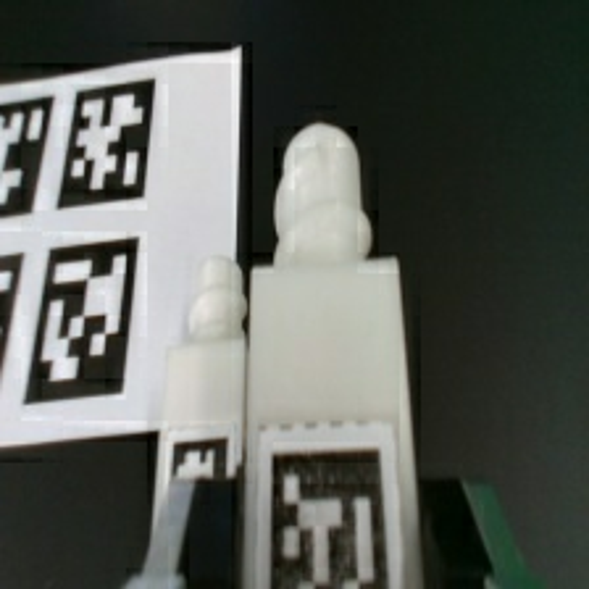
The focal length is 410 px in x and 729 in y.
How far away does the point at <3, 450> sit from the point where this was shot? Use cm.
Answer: roughly 18.3 cm
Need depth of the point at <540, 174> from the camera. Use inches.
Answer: roughly 8.0 in
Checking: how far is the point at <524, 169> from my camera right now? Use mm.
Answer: roughly 204 mm
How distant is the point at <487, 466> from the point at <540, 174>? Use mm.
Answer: roughly 91 mm
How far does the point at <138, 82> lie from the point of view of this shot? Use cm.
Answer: roughly 24.3 cm
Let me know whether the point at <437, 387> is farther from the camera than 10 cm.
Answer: yes
